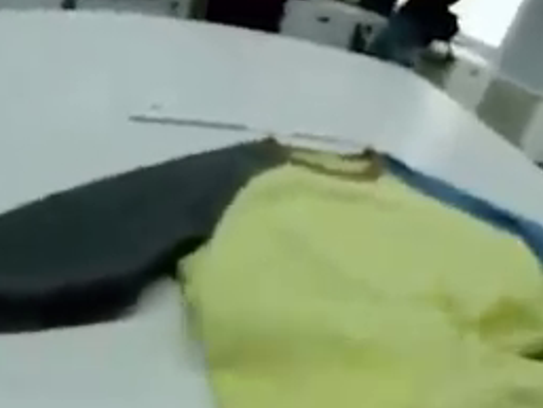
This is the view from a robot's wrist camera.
Which is farther from the spot the photo was taken from, the thin pale strip at (197, 123) or the point at (448, 275)?

The thin pale strip at (197, 123) is farther.

Which is farther from the spot the photo was taken from, the point at (265, 113) or the point at (79, 227)?

The point at (265, 113) is farther.

Which is farther from the spot the photo was taken from, the point at (172, 110) or the point at (60, 383)?

The point at (172, 110) is farther.

Which is farther from the spot the photo was taken from, the point at (115, 368) or the point at (444, 206)?

The point at (444, 206) is farther.

Not the pixel distance, the real one: how far is the point at (79, 227) from the thin pale strip at (197, 123)?

I'd say 21.7 cm.

Quick check: how far is the point at (265, 113) from the point at (60, 383)?

approx 41.1 cm

